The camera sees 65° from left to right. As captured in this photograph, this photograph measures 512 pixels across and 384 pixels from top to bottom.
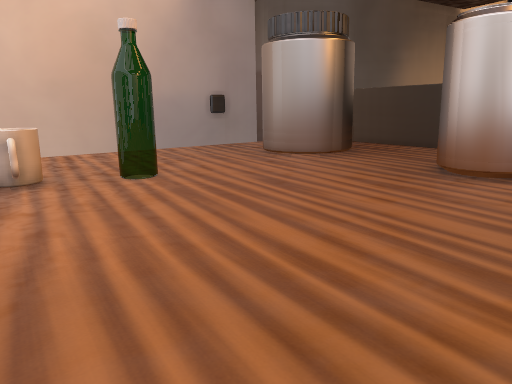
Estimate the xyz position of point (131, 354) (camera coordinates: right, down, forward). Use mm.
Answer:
(-66, 86, 213)

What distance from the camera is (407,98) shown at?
1200 mm

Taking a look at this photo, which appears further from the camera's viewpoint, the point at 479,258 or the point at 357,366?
the point at 479,258

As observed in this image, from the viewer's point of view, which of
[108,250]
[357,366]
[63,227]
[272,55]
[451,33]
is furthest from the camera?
[272,55]

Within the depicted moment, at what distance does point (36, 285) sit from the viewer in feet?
0.981

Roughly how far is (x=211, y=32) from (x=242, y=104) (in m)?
0.333

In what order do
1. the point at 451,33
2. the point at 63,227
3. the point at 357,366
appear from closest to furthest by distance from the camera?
the point at 357,366, the point at 63,227, the point at 451,33

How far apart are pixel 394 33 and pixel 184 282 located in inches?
96.82

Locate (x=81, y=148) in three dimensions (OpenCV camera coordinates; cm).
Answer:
(-65.3, -16.3, 150.1)

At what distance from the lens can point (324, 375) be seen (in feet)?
0.636

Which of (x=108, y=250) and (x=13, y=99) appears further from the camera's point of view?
(x=13, y=99)

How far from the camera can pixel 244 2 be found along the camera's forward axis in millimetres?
1758

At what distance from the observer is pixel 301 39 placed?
1007mm

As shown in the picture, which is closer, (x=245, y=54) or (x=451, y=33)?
(x=451, y=33)

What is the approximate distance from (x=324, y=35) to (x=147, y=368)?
38.48 inches

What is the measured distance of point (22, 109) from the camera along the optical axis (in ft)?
4.524

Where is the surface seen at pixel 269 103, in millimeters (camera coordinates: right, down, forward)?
(37, -242, 1097)

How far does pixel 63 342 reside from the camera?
22.5 cm

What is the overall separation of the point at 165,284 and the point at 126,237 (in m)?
0.129

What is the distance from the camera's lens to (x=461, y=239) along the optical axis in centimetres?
38.3

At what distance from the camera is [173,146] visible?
1.693 metres

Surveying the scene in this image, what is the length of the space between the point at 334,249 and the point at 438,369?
0.170 meters

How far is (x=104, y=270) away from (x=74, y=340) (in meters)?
0.102
